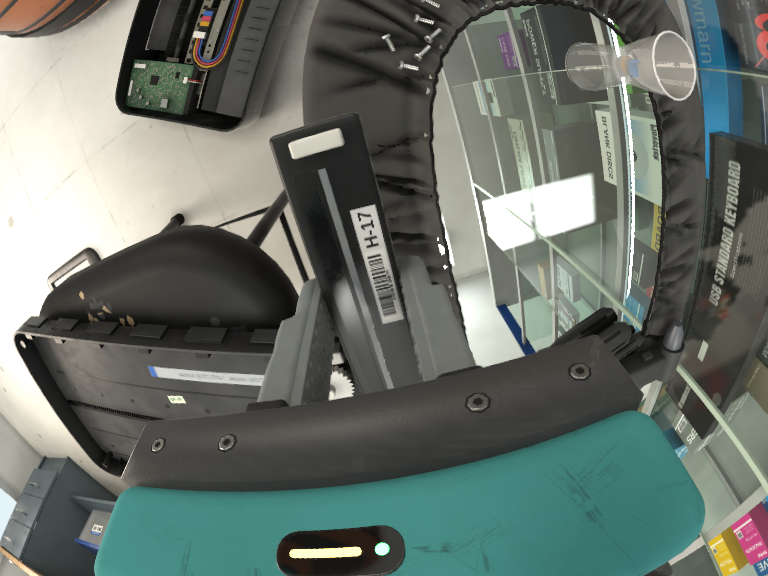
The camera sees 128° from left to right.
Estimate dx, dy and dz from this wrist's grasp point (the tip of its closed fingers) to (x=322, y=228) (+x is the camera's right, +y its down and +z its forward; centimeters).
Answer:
(-1.4, -2.1, -3.3)

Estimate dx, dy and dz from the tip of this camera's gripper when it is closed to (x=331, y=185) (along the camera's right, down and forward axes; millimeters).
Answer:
(-10, -34, -40)

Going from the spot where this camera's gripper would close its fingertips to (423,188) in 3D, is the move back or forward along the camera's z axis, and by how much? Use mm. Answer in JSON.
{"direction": "forward", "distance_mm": 71}

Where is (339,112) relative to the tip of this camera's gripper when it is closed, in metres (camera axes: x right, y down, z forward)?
(-0.020, -0.110, 0.043)

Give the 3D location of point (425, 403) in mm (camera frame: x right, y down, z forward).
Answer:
(8, 21, 60)

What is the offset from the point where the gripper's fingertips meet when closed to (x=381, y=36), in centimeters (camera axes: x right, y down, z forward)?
(0.7, -15.6, 2.1)

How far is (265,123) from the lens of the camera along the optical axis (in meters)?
0.603

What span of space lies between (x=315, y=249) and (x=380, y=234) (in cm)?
2.5

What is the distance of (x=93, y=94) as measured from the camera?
50.1 cm

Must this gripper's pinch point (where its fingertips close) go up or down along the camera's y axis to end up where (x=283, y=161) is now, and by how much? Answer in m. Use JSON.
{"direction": "up", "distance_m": 0.042}

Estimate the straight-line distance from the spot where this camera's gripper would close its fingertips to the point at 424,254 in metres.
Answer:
0.109

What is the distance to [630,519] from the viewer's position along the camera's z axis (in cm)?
3.0

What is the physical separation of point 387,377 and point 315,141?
0.107 m

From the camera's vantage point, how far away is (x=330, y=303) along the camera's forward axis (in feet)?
0.447

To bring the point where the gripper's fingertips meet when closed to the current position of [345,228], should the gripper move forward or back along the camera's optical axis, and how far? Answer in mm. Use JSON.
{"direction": "back", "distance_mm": 31}

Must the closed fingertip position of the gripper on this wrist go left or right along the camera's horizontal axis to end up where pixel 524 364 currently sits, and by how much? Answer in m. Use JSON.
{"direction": "right", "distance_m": 0.036}

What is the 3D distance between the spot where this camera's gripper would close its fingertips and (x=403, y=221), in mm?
103

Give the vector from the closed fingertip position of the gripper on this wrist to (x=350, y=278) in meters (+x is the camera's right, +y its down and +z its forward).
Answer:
(-0.005, -0.003, -0.021)

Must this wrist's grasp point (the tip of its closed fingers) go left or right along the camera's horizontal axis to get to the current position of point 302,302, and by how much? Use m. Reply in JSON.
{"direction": "left", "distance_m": 0.024}

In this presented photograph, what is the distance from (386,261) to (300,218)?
3.6 centimetres
